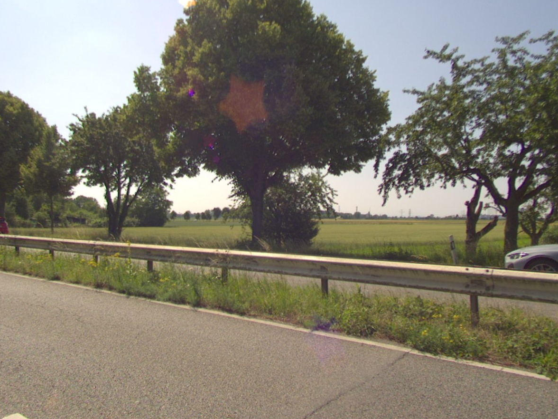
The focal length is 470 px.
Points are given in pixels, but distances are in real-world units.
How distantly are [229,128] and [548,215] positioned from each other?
74.5 ft

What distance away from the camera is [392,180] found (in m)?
19.4

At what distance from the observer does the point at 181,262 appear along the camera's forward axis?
8479 millimetres

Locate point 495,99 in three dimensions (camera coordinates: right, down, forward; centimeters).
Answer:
(698, -347, 1623)

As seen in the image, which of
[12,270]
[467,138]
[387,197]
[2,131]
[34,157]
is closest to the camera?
[12,270]

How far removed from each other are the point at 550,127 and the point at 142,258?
14.7 metres

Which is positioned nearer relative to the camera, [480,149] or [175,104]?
[480,149]

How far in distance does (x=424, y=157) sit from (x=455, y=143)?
1809mm

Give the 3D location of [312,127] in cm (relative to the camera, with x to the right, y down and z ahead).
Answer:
(164, -397, 2367)

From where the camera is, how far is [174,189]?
107ft

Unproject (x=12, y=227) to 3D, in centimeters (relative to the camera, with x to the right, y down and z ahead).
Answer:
(-1654, 111, 2778)

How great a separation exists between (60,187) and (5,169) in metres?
8.42

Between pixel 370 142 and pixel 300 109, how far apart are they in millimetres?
5774

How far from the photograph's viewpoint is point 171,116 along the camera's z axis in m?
23.5

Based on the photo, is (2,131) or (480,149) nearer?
(480,149)

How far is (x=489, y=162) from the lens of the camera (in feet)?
59.9

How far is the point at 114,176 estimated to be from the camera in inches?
1329

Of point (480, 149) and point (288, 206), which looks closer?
point (480, 149)

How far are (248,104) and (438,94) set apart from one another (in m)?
7.94

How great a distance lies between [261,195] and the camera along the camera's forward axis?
2617cm

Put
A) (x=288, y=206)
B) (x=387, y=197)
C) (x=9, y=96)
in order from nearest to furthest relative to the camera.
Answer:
(x=387, y=197)
(x=288, y=206)
(x=9, y=96)

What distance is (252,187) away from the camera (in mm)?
26110

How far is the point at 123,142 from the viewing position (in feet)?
96.1
